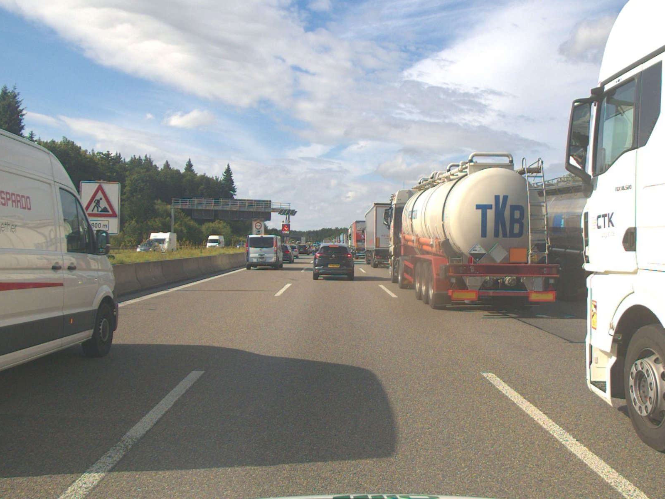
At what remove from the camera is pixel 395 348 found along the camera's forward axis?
991 cm

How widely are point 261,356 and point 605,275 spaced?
481cm

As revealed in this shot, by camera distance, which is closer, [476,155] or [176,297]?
[476,155]

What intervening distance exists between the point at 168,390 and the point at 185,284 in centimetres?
1868

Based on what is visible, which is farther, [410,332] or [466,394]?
[410,332]

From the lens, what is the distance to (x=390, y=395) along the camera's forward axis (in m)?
6.84

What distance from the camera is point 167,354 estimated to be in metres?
9.32

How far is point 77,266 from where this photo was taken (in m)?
8.02

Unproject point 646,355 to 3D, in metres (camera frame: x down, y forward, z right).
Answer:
(0.82, 5.40, 2.56)

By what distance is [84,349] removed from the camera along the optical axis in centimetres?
822

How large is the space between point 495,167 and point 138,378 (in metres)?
10.2

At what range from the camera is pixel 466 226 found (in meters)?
14.6

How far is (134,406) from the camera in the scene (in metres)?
6.40

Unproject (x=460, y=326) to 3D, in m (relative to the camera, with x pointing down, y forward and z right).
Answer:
(1.44, 13.19, 2.53)

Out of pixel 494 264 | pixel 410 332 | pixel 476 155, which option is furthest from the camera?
pixel 476 155

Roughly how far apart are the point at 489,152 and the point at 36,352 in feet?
36.8

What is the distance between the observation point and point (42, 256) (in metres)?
7.05

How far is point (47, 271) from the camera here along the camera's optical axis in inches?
281

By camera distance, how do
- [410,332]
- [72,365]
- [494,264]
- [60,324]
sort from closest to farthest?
[60,324] → [72,365] → [410,332] → [494,264]

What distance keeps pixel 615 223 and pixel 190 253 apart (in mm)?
30298

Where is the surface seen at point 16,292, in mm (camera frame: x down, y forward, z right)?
(387, 6377, -2967)

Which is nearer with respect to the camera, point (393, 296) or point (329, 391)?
point (329, 391)

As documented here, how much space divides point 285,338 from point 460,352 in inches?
115
